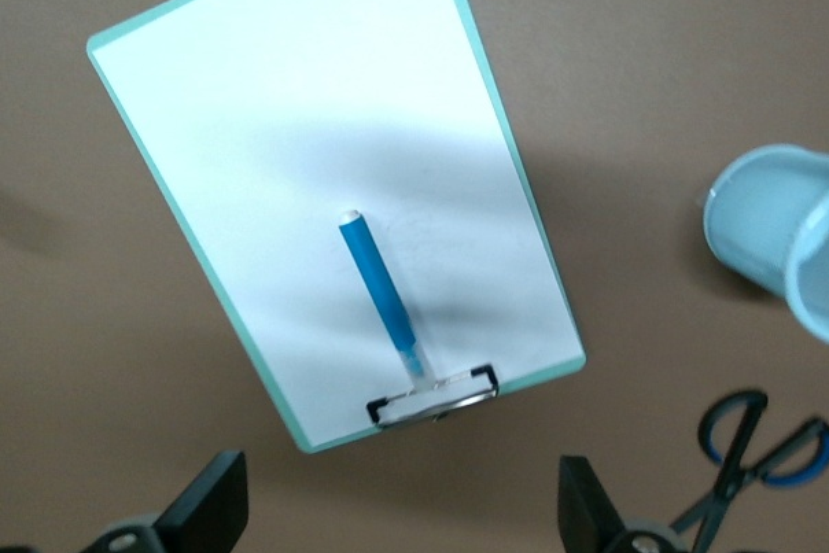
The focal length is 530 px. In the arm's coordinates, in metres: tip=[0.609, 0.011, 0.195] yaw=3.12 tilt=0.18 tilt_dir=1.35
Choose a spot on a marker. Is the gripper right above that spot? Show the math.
Marker: at (354, 231)
Going straight down, the gripper lands at: (433, 280)
Offset right in the picture ≈ -0.049 m
Offset up in the picture ≈ 0.036 m
Picture right, in the arm's axes = (cos(yaw), sin(yaw)) = (cos(3.12), sin(3.12)) = (-1.000, 0.022)
Picture up, in the arm's axes = (-sin(yaw), cos(yaw)) = (-0.022, -1.000)
Move = offset right · picture right + offset up · picture up = -0.049 · (-1.000, 0.022) + 0.036 · (-0.022, -1.000) = (0.048, -0.037) m
Target = tip + move = (0.609, 0.011) + (0.048, -0.037) = (0.657, -0.026) m
Length of the move = √(0.048² + (-0.037)²) = 0.061 m
Lined up (within 0.02 m)? 0.061 ≥ 0.02, so no
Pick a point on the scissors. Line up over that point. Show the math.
Scissors: at (733, 478)
Going straight down, the gripper lands at: (433, 280)
Offset right in the picture ≈ 0.220 m
Offset up in the picture ≈ -0.154 m
Picture right, in the arm's axes = (cos(yaw), sin(yaw)) = (cos(3.12), sin(3.12)) = (-1.000, 0.022)
Picture up, in the arm's axes = (-sin(yaw), cos(yaw)) = (-0.022, -1.000)
Move = offset right · picture right + offset up · picture up = 0.220 · (-1.000, 0.022) + (-0.154) · (-0.022, -1.000) = (-0.217, 0.159) m
Target = tip + move = (0.609, 0.011) + (-0.217, 0.159) = (0.392, 0.170) m
Length of the move = √((-0.217)² + 0.159²) = 0.269 m
Lined up already (within 0.02 m)? 0.269 ≥ 0.02, so no
